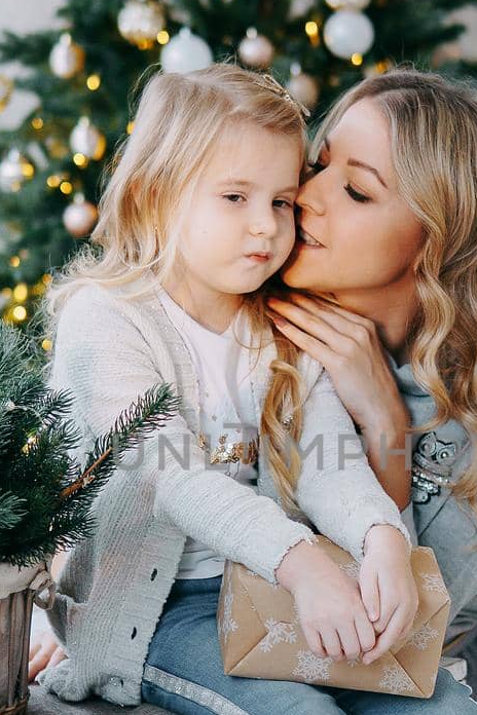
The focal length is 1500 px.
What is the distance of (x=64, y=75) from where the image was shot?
3275mm

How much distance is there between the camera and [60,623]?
5.24ft

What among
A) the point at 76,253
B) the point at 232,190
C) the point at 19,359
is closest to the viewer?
the point at 19,359

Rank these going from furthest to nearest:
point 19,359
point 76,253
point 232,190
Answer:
1. point 76,253
2. point 232,190
3. point 19,359

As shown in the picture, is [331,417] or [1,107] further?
[1,107]

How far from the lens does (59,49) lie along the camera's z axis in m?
3.26

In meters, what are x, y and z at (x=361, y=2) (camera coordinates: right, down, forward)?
(0.26, -0.75, 3.22)

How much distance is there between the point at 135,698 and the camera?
1.54m

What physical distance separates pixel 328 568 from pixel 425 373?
0.42 meters

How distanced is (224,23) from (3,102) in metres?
0.52

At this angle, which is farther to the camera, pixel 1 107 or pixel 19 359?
pixel 1 107

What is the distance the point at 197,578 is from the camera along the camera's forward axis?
1.62 meters

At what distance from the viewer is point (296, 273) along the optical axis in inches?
70.0

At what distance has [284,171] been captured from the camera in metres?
1.70

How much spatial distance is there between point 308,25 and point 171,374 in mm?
1753

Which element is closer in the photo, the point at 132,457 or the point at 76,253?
the point at 132,457

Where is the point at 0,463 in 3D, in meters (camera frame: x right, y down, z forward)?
(-0.22, 0.10, 1.40)

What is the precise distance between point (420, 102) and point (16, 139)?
170 cm

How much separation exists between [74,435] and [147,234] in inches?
13.1

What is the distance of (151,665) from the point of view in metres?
1.54

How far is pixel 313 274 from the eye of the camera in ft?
5.81

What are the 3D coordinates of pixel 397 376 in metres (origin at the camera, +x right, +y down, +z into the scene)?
(0.20, 0.02, 1.87)

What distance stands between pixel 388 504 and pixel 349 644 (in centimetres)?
21
